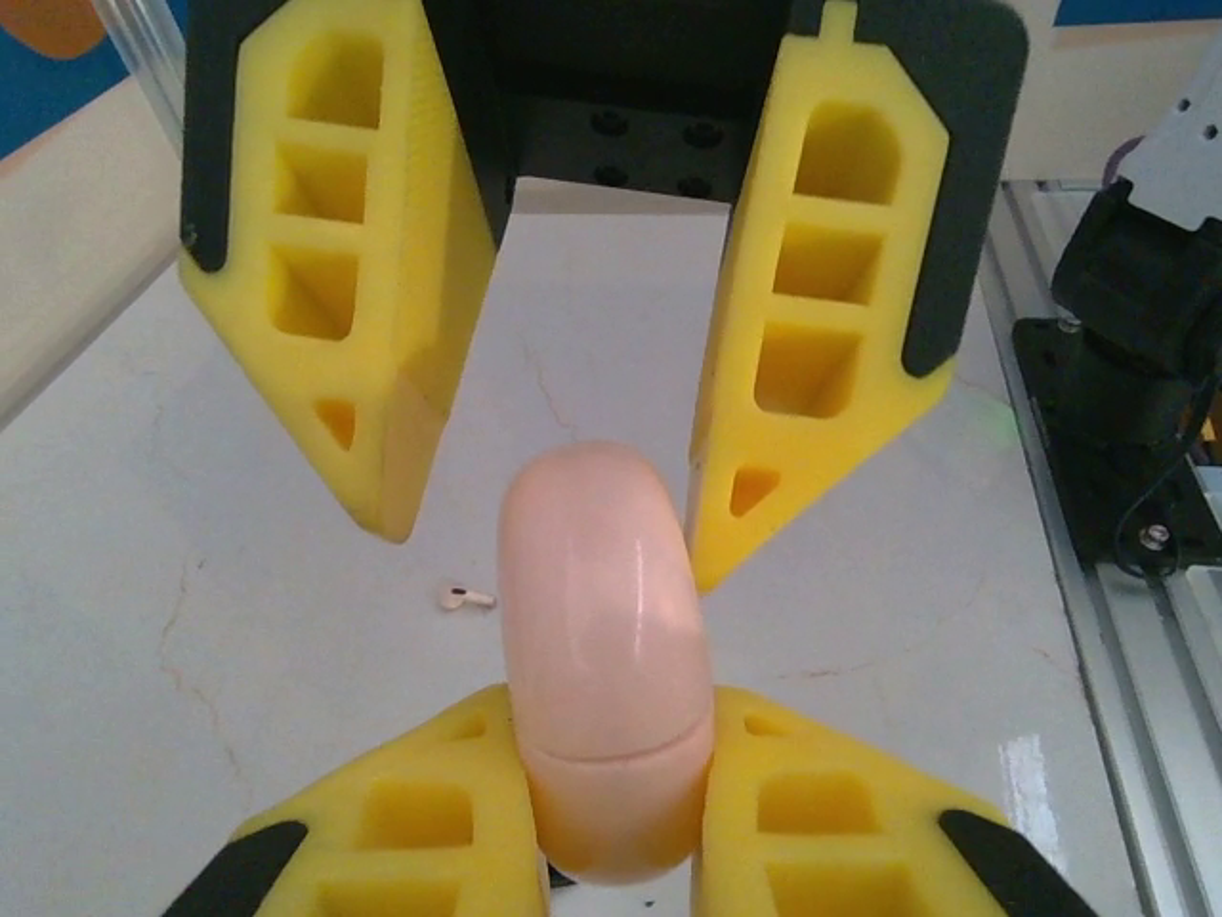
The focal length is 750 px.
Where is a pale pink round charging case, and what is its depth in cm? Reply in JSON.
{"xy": [602, 650], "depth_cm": 6.8}
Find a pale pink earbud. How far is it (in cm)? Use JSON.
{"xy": [466, 598], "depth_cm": 40.9}
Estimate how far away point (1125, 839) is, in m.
0.304
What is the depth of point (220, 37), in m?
0.082
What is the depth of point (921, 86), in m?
0.079
